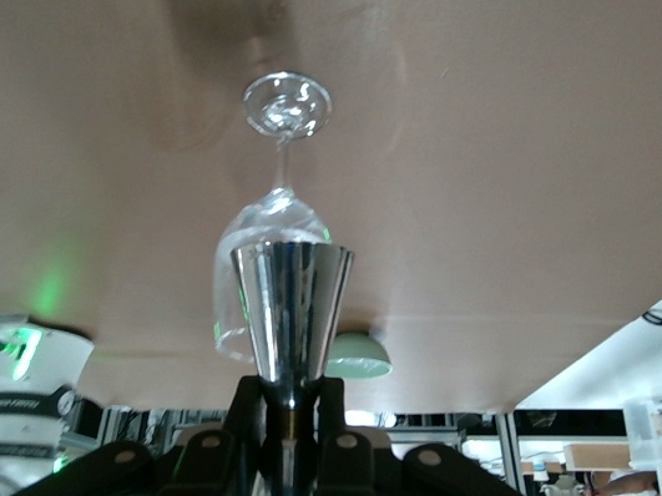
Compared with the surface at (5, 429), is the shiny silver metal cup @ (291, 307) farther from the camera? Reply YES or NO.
NO
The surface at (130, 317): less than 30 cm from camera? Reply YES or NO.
NO
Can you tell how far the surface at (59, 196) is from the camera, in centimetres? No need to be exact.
48 cm
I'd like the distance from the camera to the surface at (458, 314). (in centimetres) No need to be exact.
77 cm
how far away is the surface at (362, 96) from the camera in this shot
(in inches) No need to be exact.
15 in
